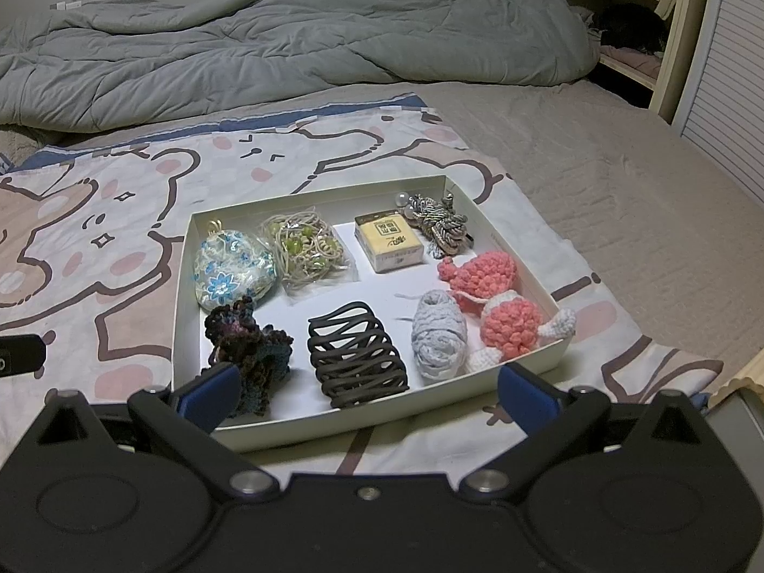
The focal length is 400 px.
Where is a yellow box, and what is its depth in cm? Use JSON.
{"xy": [389, 241], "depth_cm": 42.0}
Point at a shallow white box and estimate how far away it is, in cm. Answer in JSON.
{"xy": [383, 290], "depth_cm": 40.5}
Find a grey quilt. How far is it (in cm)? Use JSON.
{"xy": [107, 65], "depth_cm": 70.7}
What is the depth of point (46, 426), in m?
0.059
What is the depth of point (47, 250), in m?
0.434
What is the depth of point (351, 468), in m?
0.267
